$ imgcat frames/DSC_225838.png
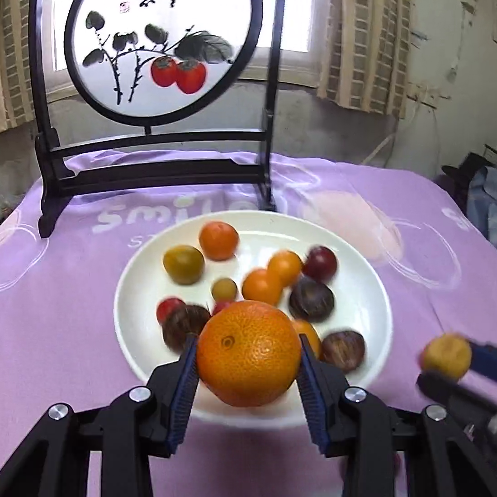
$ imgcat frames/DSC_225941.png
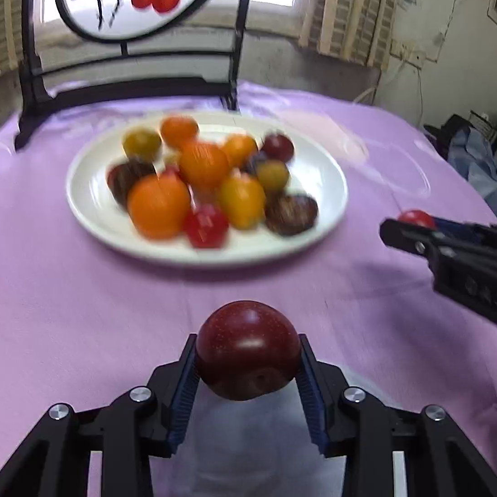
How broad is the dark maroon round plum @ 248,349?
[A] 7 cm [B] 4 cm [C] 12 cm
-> [B] 4 cm
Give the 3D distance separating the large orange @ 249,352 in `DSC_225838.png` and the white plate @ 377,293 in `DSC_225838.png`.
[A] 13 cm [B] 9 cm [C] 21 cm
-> [C] 21 cm
